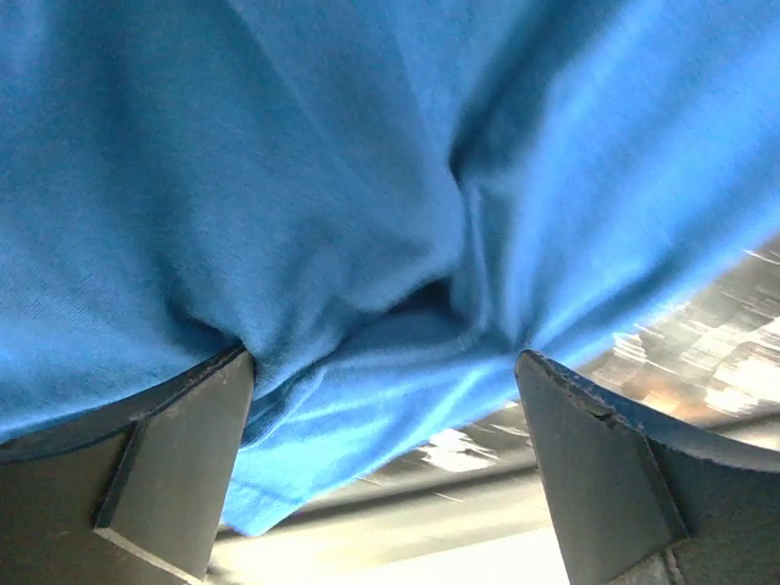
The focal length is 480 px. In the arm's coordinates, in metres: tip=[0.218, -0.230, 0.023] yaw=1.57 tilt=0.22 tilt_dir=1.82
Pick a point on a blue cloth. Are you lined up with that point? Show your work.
Blue cloth: pixel (391, 195)
Going straight down, the gripper lands at: (385, 358)
Offset right in the picture ≈ 0.003 m
Offset up in the picture ≈ 0.055 m
Picture right, in the arm's axes = (cos(yaw), sin(yaw)) = (cos(1.57), sin(1.57)) = (0.001, 1.000)
Picture up, in the arm's axes = (-sin(yaw), cos(yaw)) = (-1.000, 0.001)
Move = offset right · picture right + offset up · picture up = 0.003 · (0.001, 1.000) + 0.055 · (-1.000, 0.001) = (-0.055, 0.003) m
Goal = tip + move = (0.218, -0.230) + (-0.055, 0.003) = (0.163, -0.227) m
Distance to move = √((-0.055)² + 0.003²) = 0.055 m
Lined up (within 0.02 m)? 0.055 ≥ 0.02, so no
